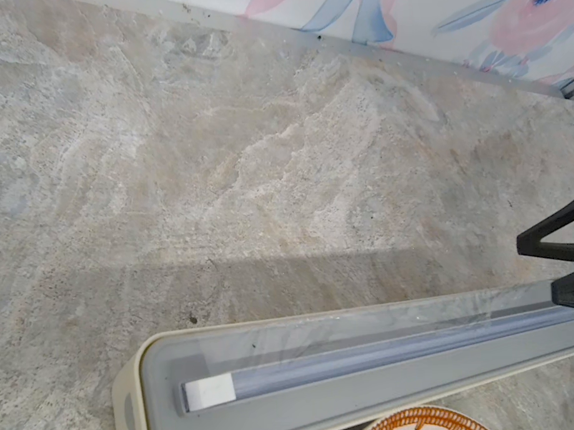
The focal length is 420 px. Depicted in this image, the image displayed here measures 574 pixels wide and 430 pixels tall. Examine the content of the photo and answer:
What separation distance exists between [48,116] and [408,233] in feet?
0.937

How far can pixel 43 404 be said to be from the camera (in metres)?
0.174

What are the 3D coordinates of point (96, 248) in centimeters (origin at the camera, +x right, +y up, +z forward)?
(-10.6, -1.7, 22.0)

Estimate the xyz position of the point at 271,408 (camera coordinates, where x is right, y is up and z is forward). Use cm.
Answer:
(-0.7, -7.4, 16.4)

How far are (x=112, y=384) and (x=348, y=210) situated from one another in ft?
0.723

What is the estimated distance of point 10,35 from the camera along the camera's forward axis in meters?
0.249

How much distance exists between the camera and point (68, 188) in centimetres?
22.7

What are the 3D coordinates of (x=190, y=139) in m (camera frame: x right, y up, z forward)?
(-0.068, 0.048, 0.290)

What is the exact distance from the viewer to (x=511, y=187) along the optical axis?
504 millimetres

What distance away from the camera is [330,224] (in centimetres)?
32.8

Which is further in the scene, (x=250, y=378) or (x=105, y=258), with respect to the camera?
(x=105, y=258)

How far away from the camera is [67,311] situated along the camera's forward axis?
0.197m

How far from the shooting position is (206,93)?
0.318 meters

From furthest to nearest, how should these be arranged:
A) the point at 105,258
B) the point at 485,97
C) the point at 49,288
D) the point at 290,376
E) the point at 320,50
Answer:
the point at 485,97, the point at 320,50, the point at 105,258, the point at 49,288, the point at 290,376

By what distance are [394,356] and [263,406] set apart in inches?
3.02

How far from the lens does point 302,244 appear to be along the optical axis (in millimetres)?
304

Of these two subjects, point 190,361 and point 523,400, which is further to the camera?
point 523,400

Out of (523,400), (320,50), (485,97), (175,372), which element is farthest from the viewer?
(485,97)

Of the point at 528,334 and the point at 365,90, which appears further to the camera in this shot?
the point at 365,90

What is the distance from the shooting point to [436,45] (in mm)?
557

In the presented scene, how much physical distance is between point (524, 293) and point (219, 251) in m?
0.196

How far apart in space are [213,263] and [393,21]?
361 mm

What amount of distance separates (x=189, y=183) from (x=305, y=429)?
0.536ft
